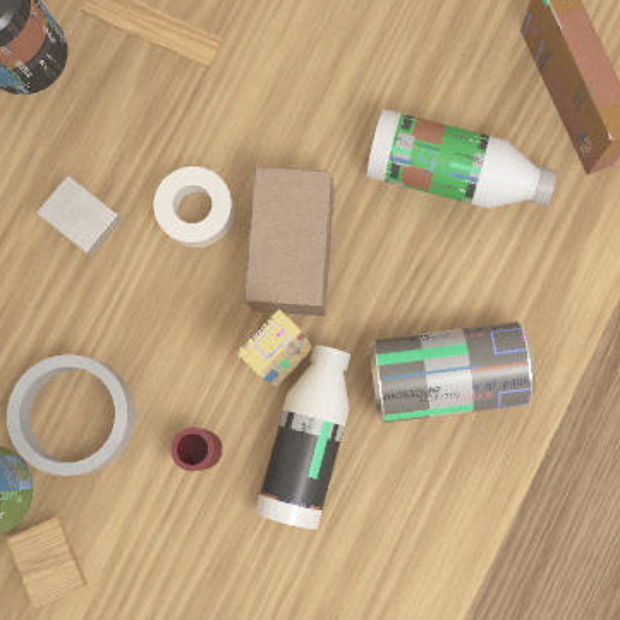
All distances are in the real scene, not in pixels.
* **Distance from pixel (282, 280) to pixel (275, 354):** 8.7 centimetres
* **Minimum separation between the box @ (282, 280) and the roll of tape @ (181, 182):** 2.3 centimetres
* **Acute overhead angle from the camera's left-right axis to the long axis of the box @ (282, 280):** 86°
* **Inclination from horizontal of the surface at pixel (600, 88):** 1°
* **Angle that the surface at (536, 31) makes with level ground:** 90°
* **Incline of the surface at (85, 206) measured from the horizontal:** 0°
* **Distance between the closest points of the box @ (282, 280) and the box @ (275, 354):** 1.3 centimetres
